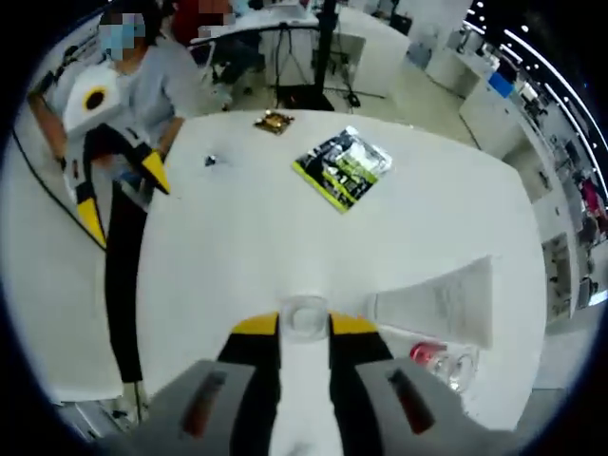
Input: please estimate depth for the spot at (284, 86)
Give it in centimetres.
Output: 141.7 cm
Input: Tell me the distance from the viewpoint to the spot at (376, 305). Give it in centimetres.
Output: 21.2 cm
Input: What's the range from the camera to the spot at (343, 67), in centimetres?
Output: 148.2 cm
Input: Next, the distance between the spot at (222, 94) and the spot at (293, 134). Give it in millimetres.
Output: 1571 mm
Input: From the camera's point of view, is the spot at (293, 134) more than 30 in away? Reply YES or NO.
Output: NO
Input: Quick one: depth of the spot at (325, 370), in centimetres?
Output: 20.8 cm
